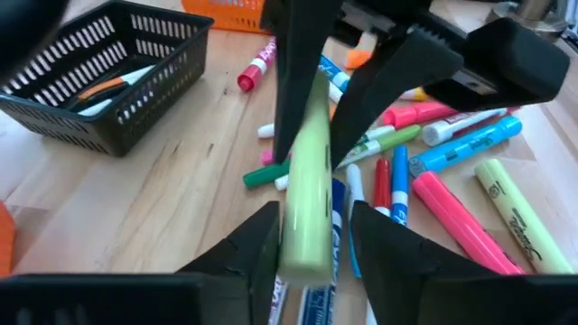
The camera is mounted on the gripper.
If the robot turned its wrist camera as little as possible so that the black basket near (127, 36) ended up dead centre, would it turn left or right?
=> left
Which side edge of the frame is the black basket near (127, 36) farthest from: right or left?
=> right
